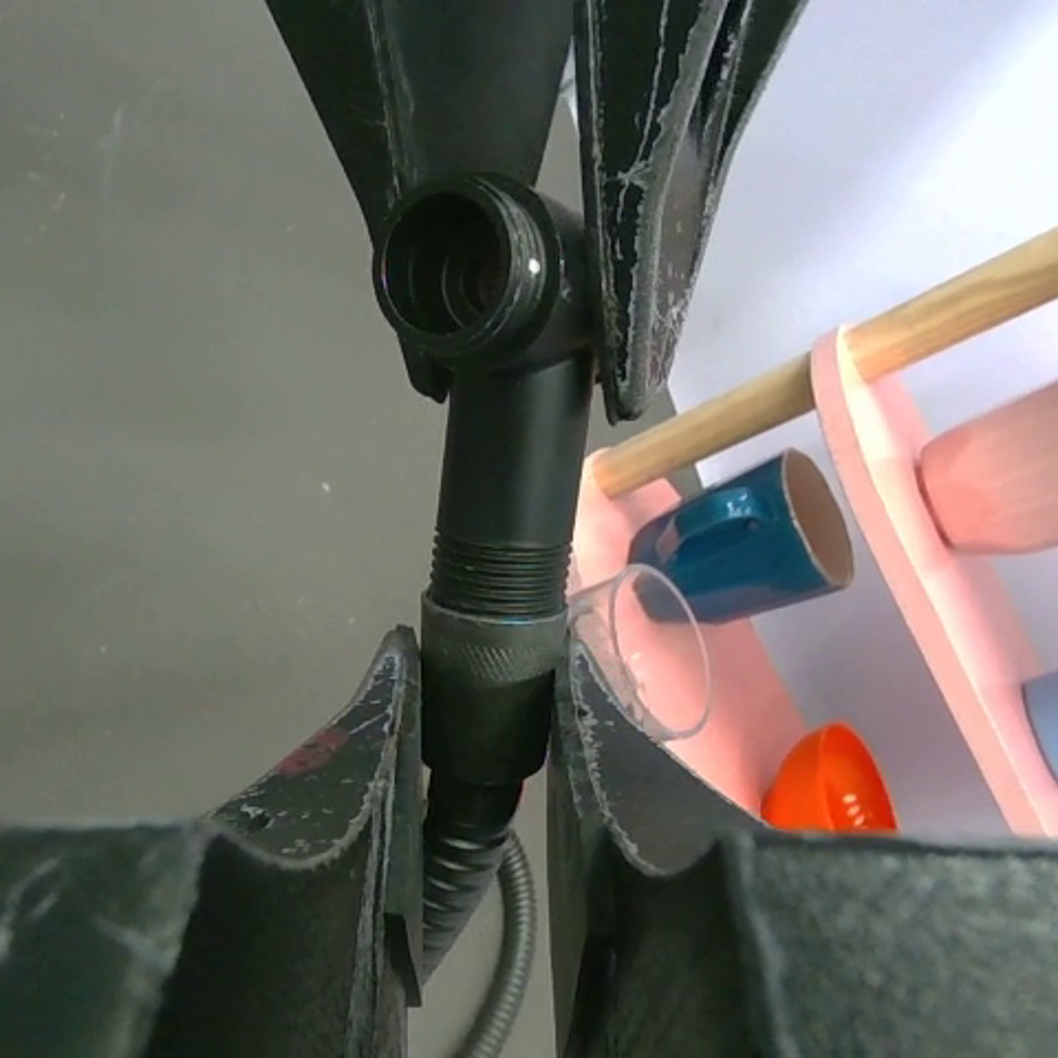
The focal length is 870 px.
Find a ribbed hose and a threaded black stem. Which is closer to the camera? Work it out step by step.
Ribbed hose: pixel (512, 957), depth ≈ 5.2 cm
Threaded black stem: pixel (479, 578), depth ≈ 12.0 cm
Depths: 5.2 < 12.0
Closer to the camera: ribbed hose
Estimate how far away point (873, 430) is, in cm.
42.3
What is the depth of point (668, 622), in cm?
43.8
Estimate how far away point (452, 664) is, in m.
0.122
